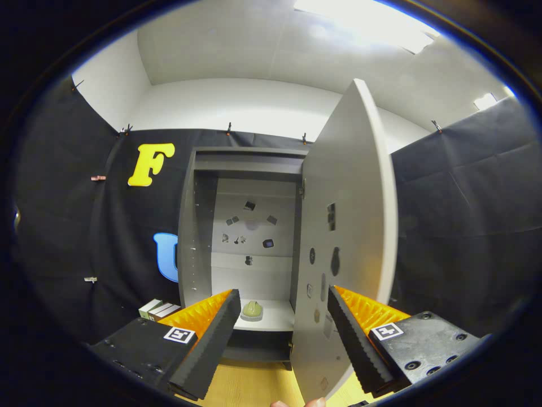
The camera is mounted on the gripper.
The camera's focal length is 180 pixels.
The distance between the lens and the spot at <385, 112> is 164.7 cm.
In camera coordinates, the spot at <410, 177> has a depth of 97.3 cm.
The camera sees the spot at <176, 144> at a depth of 99.7 cm.
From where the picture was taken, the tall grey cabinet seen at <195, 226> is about 58.9 cm away.
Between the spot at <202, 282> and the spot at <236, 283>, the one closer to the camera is the spot at <202, 282>.
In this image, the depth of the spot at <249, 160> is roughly 58.3 cm.
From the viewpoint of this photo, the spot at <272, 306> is 65.0 cm away.
